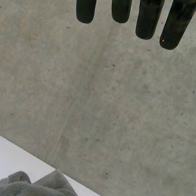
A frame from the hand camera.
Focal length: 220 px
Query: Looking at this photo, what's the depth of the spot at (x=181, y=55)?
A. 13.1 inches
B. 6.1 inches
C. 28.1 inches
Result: C
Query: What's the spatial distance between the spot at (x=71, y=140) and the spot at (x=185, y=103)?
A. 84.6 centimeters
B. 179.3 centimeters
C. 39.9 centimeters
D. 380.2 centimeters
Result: C
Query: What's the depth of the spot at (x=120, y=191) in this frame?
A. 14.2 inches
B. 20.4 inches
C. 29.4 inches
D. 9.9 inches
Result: C
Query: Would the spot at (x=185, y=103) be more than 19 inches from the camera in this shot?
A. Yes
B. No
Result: A
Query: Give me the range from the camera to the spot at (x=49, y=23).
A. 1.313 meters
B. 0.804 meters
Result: B
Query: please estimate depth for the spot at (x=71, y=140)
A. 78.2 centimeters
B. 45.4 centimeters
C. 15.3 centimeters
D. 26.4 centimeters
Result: A
